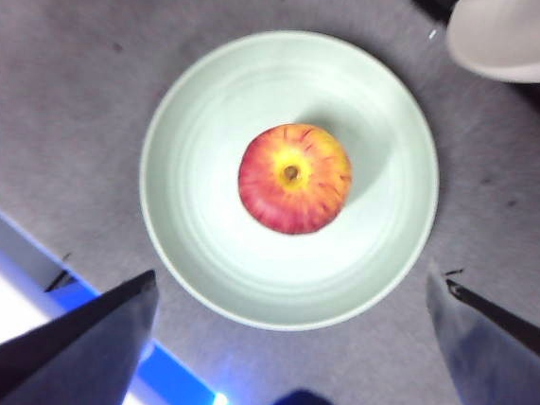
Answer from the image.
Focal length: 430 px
1. Is the green plate's width bigger than 10 cm? Answer yes or no.
yes
2. Tell me how far it is between the red apple at (x=295, y=178) and the green plate at (x=383, y=231).
About 9.6 cm, straight-line.
3. Depth of the green plate from the viewer?
About 30.5 cm.
